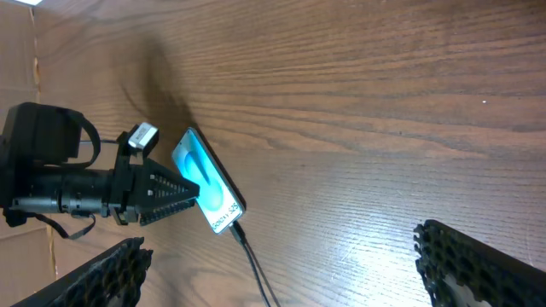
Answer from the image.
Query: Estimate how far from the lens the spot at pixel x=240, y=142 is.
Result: It's about 0.356 meters away.
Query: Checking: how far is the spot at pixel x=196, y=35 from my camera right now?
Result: It's roughly 0.384 meters from the lens.
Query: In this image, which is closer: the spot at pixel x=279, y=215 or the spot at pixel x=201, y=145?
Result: The spot at pixel x=279, y=215, by the look of it.
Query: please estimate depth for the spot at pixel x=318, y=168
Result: 0.297 meters, roughly.
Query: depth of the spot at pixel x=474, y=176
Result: The spot at pixel x=474, y=176 sits about 0.220 meters away.
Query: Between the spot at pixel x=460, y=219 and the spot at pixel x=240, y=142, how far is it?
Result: Around 0.244 meters.
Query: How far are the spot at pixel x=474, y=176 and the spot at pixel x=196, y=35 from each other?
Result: I get 0.362 meters.
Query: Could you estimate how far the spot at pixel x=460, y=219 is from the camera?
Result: Approximately 0.228 meters.
